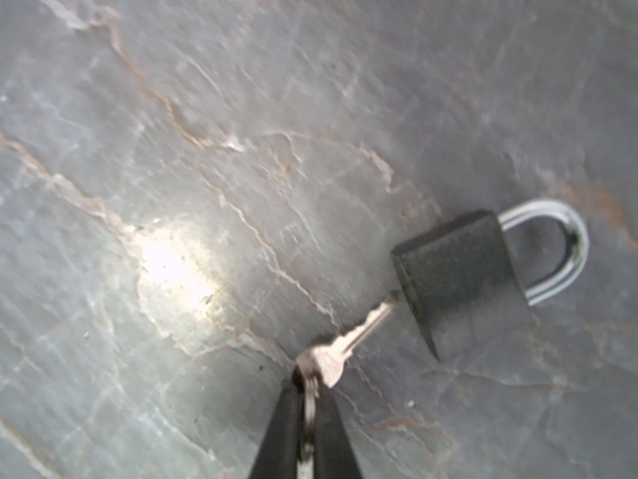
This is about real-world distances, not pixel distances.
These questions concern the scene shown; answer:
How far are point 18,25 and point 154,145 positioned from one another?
0.047 metres

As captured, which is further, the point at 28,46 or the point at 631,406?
the point at 631,406

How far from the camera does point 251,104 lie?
86mm

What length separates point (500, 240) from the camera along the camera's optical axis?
0.085 m

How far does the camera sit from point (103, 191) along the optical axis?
0.286 ft

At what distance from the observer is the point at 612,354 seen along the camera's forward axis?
0.346ft

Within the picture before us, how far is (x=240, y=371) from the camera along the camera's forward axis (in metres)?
0.098

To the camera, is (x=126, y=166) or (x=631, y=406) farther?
(x=631, y=406)

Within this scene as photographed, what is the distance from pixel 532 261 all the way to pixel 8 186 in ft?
0.516

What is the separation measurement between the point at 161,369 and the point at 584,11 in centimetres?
15.8

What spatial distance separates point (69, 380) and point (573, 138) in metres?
0.167

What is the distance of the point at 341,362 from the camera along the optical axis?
10.0 centimetres

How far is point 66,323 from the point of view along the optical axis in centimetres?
9.3

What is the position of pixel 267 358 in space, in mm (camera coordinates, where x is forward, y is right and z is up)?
(98, -16, -35)

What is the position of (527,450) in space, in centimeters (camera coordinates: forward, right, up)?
(10.9, 6.8, -6.4)

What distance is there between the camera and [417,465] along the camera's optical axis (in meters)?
0.107

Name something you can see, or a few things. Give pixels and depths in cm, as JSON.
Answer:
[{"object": "padlock", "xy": [457, 280], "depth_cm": 8.5}, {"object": "key", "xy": [355, 337], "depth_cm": 9.9}, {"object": "worktop", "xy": [96, 198], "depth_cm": 8.7}]
